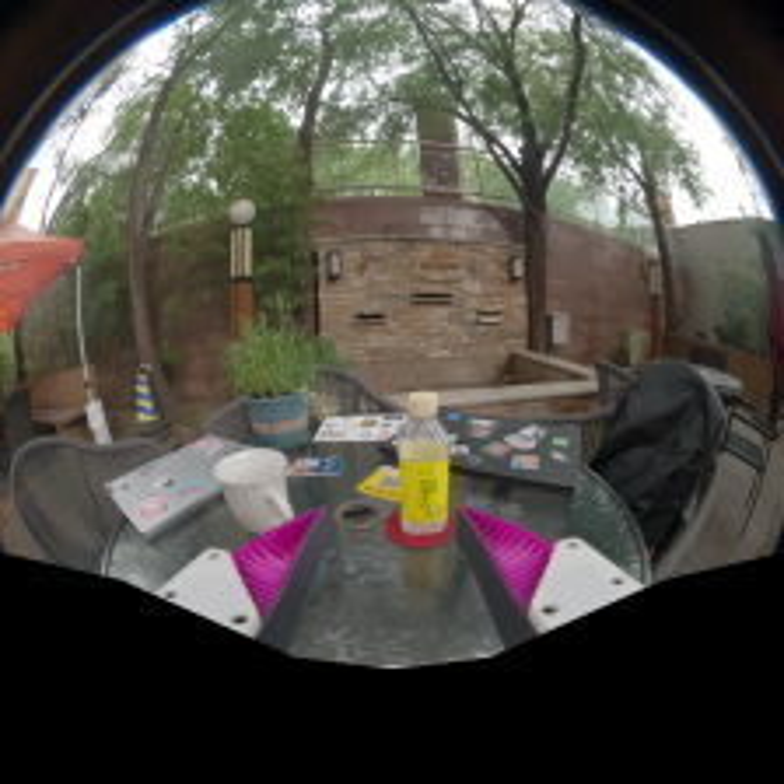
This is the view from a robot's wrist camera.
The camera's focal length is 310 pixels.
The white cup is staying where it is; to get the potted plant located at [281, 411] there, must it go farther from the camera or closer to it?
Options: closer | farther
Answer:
closer
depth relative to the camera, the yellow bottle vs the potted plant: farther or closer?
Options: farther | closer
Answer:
closer
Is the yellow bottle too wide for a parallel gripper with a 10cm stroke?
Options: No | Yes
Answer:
No
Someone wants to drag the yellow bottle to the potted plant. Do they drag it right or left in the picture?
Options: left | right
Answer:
left
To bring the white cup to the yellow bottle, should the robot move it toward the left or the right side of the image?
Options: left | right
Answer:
right
